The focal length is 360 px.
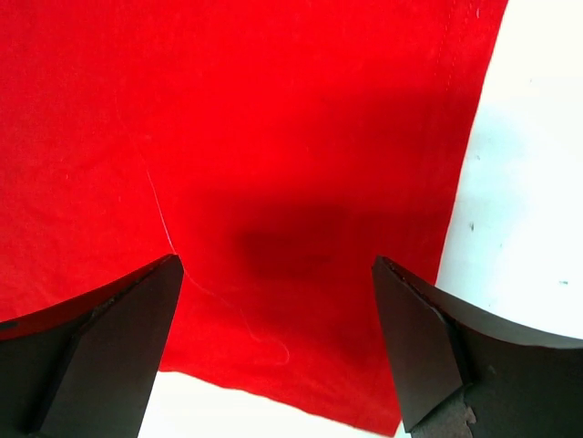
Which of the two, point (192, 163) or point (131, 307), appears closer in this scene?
point (131, 307)

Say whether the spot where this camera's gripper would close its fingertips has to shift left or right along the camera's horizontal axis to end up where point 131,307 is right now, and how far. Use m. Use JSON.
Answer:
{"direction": "left", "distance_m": 0.040}

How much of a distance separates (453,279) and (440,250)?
0.71 inches

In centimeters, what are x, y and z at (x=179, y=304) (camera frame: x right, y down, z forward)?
(-6.9, 4.9, 21.9)

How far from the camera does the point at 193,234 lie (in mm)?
200

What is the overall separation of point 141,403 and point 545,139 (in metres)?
0.18

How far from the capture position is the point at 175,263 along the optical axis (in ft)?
0.47

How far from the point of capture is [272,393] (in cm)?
23.1

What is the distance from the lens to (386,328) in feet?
0.43

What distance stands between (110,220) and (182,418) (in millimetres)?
156

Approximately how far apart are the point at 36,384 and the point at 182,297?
154 millimetres

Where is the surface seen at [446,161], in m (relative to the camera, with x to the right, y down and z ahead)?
(0.070, -0.029, 0.160)

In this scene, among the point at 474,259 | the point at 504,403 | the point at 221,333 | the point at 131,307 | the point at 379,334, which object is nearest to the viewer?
the point at 504,403

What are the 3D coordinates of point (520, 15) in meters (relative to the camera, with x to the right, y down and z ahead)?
(0.088, -0.080, 0.136)

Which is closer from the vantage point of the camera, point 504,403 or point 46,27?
point 504,403

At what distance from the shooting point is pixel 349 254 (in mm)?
185

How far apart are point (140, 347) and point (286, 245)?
9.6 centimetres

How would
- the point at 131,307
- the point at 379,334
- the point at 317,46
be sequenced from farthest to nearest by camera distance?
the point at 379,334
the point at 317,46
the point at 131,307

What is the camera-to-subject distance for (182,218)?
19.8 centimetres

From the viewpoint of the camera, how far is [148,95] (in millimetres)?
177

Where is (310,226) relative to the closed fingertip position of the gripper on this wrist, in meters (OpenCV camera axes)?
(0.016, -0.015, 0.035)

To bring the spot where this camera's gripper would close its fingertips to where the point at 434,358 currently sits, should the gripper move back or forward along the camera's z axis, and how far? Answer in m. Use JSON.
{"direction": "back", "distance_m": 0.062}

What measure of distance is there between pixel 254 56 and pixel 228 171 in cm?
5.6

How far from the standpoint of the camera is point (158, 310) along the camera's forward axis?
124 mm

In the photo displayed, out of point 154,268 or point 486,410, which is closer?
point 486,410

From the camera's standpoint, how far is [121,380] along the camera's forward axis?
0.10 m

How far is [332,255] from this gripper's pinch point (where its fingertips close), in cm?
4.7
